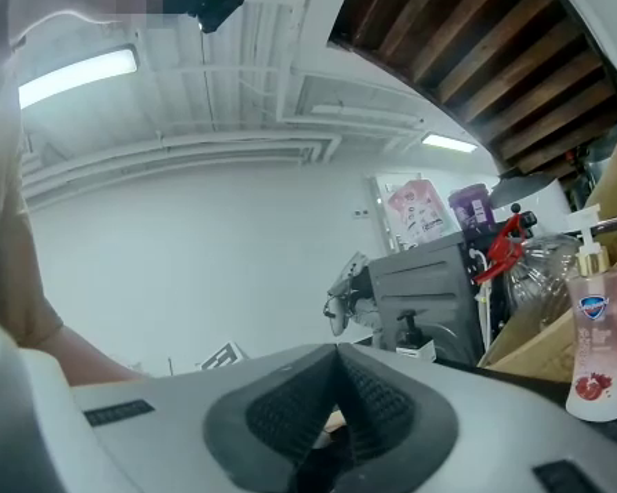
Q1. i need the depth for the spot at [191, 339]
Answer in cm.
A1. about 191.1 cm

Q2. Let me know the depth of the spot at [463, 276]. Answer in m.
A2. about 0.462 m

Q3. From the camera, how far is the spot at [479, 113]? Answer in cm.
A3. about 118.9 cm

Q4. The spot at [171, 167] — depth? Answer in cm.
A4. about 205.1 cm

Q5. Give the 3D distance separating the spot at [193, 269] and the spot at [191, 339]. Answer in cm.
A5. about 68.9 cm

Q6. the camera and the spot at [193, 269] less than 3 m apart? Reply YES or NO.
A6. YES

